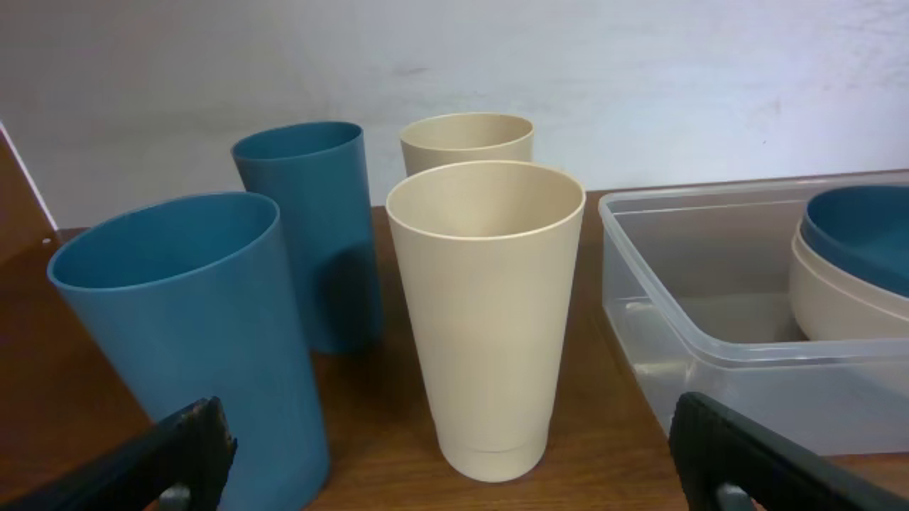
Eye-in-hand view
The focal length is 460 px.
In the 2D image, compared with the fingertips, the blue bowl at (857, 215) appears higher.
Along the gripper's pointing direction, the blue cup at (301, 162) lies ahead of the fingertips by 21cm.
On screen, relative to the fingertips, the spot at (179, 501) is lower.
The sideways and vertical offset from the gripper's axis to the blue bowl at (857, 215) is 31cm right and 5cm down.
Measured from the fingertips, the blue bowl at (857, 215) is 41cm away.
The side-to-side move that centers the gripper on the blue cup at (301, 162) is 9cm left.
